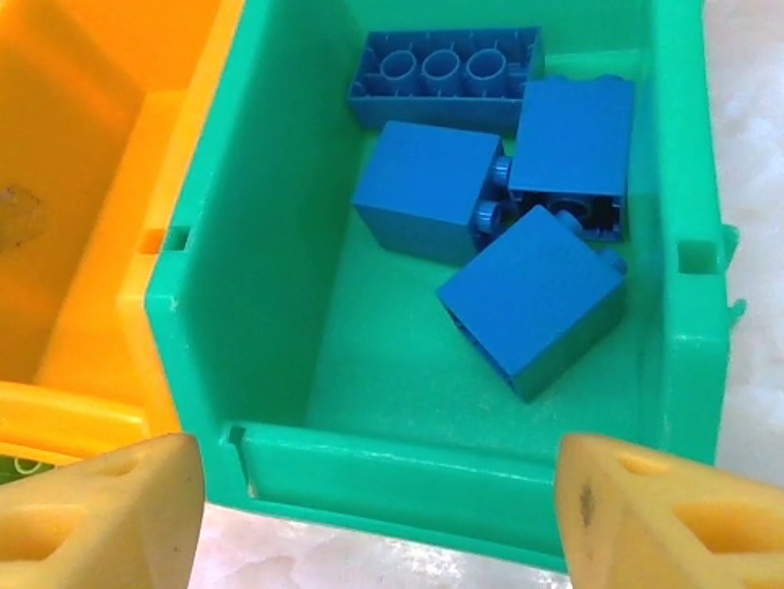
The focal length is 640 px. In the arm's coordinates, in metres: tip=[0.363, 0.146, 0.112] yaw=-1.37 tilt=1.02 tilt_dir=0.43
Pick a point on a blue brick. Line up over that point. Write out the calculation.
Blue brick: at (576, 121)
Spot straight below the gripper: (474, 510)
Error right in the picture ≈ 0.038 m
Error up in the picture ≈ 0.101 m
Picture right, in the arm's axes = (cos(yaw), sin(yaw)) = (cos(-1.37), sin(-1.37)) = (0.199, -0.980)
Picture up, in the arm's axes = (-sin(yaw), cos(yaw)) = (0.980, 0.199)
Move = error right · picture right + error up · picture up = 0.038 · (0.199, -0.980) + 0.101 · (0.980, 0.199) = (0.107, -0.017) m
Target = tip + move = (0.363, 0.146) + (0.107, -0.017) = (0.470, 0.129) m
Length of the move = √(0.107² + (-0.017)²) = 0.108 m
Lined up already (within 0.02 m)? 0.108 ≥ 0.02, so no
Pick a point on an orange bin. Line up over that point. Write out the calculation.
Orange bin: at (12, 235)
Spot straight below the gripper: (474, 510)
Error right in the picture ≈ -0.169 m
Error up in the picture ≈ 0.103 m
Picture right, in the arm's axes = (cos(yaw), sin(yaw)) = (cos(-1.37), sin(-1.37)) = (0.199, -0.980)
Picture up, in the arm's axes = (-sin(yaw), cos(yaw)) = (0.980, 0.199)
Move = error right · picture right + error up · picture up = -0.169 · (0.199, -0.980) + 0.103 · (0.980, 0.199) = (0.067, 0.186) m
Target = tip + move = (0.363, 0.146) + (0.067, 0.186) = (0.430, 0.332) m
Length of the move = √(0.067² + 0.186²) = 0.198 m
Lined up already (within 0.02 m)? 0.198 ≥ 0.02, so no
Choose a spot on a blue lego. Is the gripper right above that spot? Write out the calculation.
Blue lego: at (540, 295)
Spot straight below the gripper: (474, 510)
Error right in the picture ≈ 0.021 m
Error up in the picture ≈ 0.051 m
Picture right, in the arm's axes = (cos(yaw), sin(yaw)) = (cos(-1.37), sin(-1.37)) = (0.199, -0.980)
Picture up, in the arm's axes = (-sin(yaw), cos(yaw)) = (0.980, 0.199)
Move = error right · picture right + error up · picture up = 0.021 · (0.199, -0.980) + 0.051 · (0.980, 0.199) = (0.054, -0.010) m
Target = tip + move = (0.363, 0.146) + (0.054, -0.010) = (0.417, 0.136) m
Length of the move = √(0.054² + (-0.010)²) = 0.055 m
Lined up (within 0.02 m)? 0.055 ≥ 0.02, so no
